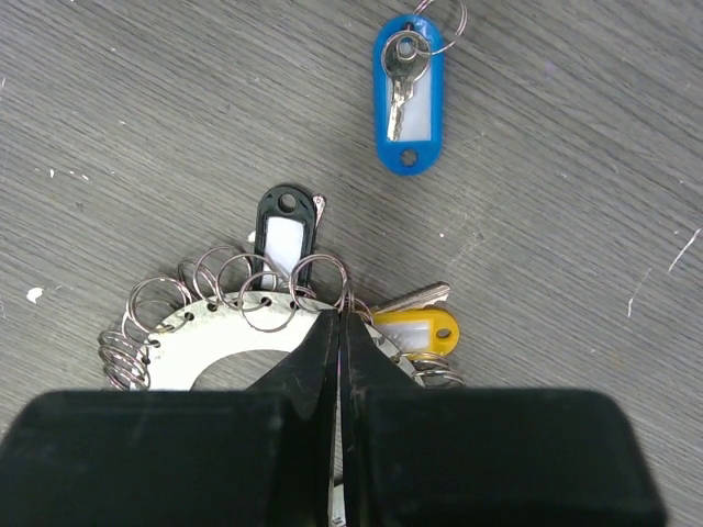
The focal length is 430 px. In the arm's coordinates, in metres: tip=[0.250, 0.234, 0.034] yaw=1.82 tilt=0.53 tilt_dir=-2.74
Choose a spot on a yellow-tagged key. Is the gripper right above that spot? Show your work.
Yellow-tagged key: pixel (415, 329)
Going straight down, the gripper lands at: (344, 295)
Error right in the image ≈ 0.028 m
Error up in the image ≈ -0.013 m
Image right, in the arm's axes = (cos(yaw), sin(yaw)) = (cos(1.82), sin(1.82)) = (-0.247, 0.969)
Image up, in the arm's axes = (-sin(yaw), cos(yaw)) = (-0.969, -0.247)
Move = error right · image right + error up · image up = 0.028 · (-0.247, 0.969) + (-0.013) · (-0.969, -0.247) = (0.006, 0.030) m
Goal = tip + move = (0.250, 0.234) + (0.006, 0.030) = (0.256, 0.264) m
Length of the move = √(0.006² + 0.030²) = 0.031 m
Lined up (within 0.02 m)? 0.031 ≥ 0.02, so no
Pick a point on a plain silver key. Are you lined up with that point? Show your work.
Plain silver key: pixel (435, 293)
Going straight down, the gripper lands at: (344, 295)
Error right in the image ≈ 0.035 m
Error up in the image ≈ 0.003 m
Image right, in the arm's axes = (cos(yaw), sin(yaw)) = (cos(1.82), sin(1.82)) = (-0.247, 0.969)
Image up, in the arm's axes = (-sin(yaw), cos(yaw)) = (-0.969, -0.247)
Move = error right · image right + error up · image up = 0.035 · (-0.247, 0.969) + 0.003 · (-0.969, -0.247) = (-0.012, 0.033) m
Goal = tip + move = (0.250, 0.234) + (-0.012, 0.033) = (0.238, 0.267) m
Length of the move = √((-0.012)² + 0.033²) = 0.035 m
Lined up (within 0.02 m)? 0.035 ≥ 0.02, so no
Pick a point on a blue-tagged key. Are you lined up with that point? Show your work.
Blue-tagged key: pixel (409, 49)
Going straight down, the gripper lands at: (344, 295)
Error right in the image ≈ 0.020 m
Error up in the image ≈ 0.087 m
Image right, in the arm's axes = (cos(yaw), sin(yaw)) = (cos(1.82), sin(1.82)) = (-0.247, 0.969)
Image up, in the arm's axes = (-sin(yaw), cos(yaw)) = (-0.969, -0.247)
Move = error right · image right + error up · image up = 0.020 · (-0.247, 0.969) + 0.087 · (-0.969, -0.247) = (-0.089, -0.002) m
Goal = tip + move = (0.250, 0.234) + (-0.089, -0.002) = (0.161, 0.232) m
Length of the move = √((-0.089)² + (-0.002)²) = 0.089 m
Lined up (within 0.02 m)? 0.089 ≥ 0.02, so no
